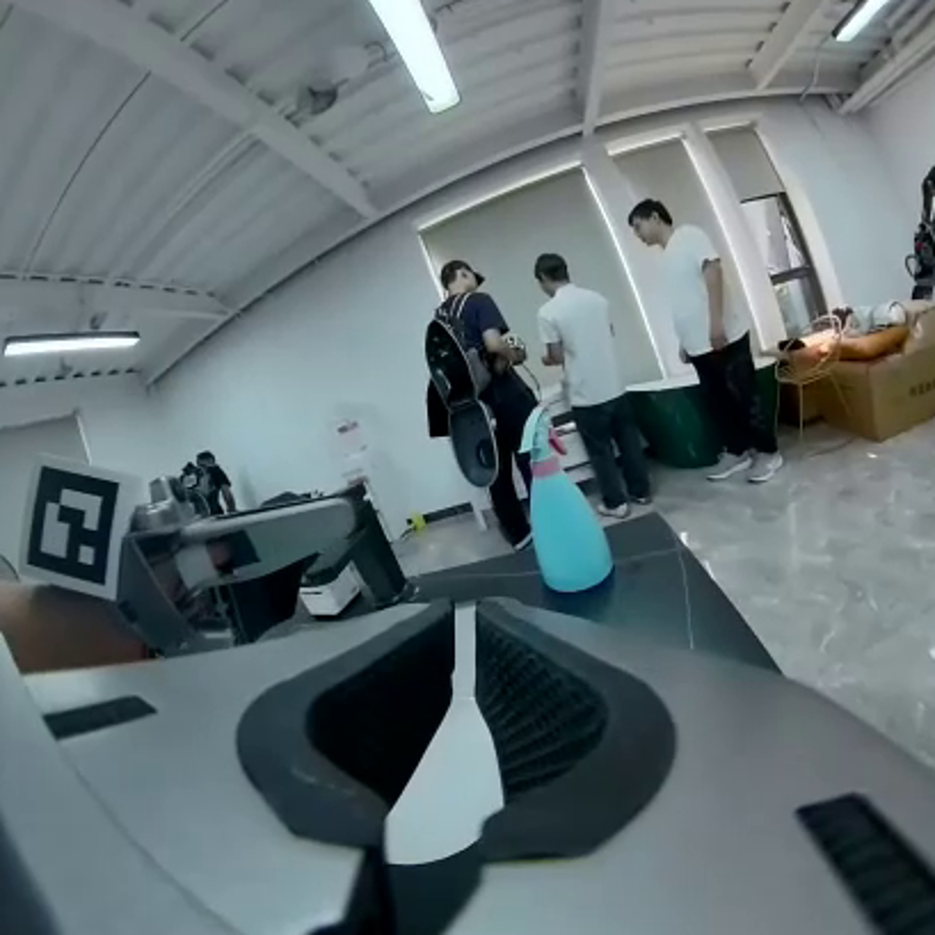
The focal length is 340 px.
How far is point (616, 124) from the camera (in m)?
2.312
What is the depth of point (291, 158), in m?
1.673
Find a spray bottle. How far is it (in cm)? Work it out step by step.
Position in the image: (572, 545)
Edge pixels: (537, 410), (581, 588)
Apparent span = sqrt((581 - 537)**2 + (588 - 410)**2) = 183 px
Physical span ~ 21.2 cm
Distance = focal length * physical span / apparent span = 340 * 21.2 / 183 = 39.4 cm
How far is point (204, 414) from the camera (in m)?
3.578
